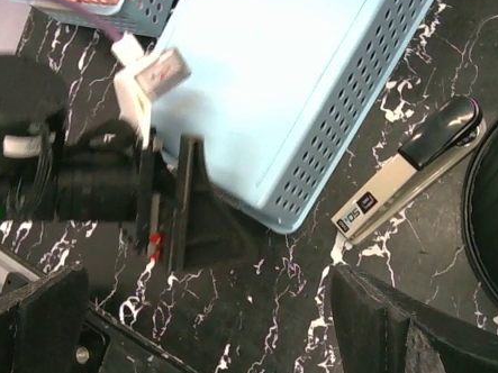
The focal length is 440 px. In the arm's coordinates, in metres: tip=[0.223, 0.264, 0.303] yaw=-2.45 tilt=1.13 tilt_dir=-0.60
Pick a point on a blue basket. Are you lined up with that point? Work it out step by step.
Blue basket: pixel (292, 38)
Spot straight below the gripper: (370, 290)
Offset right in the image ≈ -0.036 m
Offset up in the image ≈ 0.208 m
Image right, in the arm's axes = (cos(yaw), sin(yaw)) = (cos(-2.45), sin(-2.45)) = (-0.770, -0.638)
Image up, in the arm's axes = (-sin(yaw), cos(yaw)) = (0.638, -0.770)
Move = offset right * image right + offset up * image up = -0.036 * (-0.770, -0.638) + 0.208 * (0.638, -0.770) = (0.160, -0.137) m
Goal = tip + move = (0.223, 0.264) + (0.160, -0.137) = (0.383, 0.127) m
Distance to move = sqrt(0.160^2 + (-0.137)^2) = 0.211 m
Lined up (within 0.02 m)? 0.211 >= 0.02, so no
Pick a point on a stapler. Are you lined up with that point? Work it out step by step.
Stapler: pixel (454, 129)
Spot straight below the gripper: (370, 290)
Offset right in the image ≈ 0.079 m
Offset up in the image ≈ 0.118 m
Image right, in the arm's axes = (cos(yaw), sin(yaw)) = (cos(-2.45), sin(-2.45)) = (-0.770, -0.638)
Image up, in the arm's axes = (-sin(yaw), cos(yaw)) = (0.638, -0.770)
Move = offset right * image right + offset up * image up = 0.079 * (-0.770, -0.638) + 0.118 * (0.638, -0.770) = (0.014, -0.141) m
Goal = tip + move = (0.223, 0.264) + (0.014, -0.141) = (0.237, 0.123) m
Distance to move = sqrt(0.014^2 + (-0.141)^2) = 0.142 m
Lined up (within 0.02 m)? 0.142 >= 0.02, so no
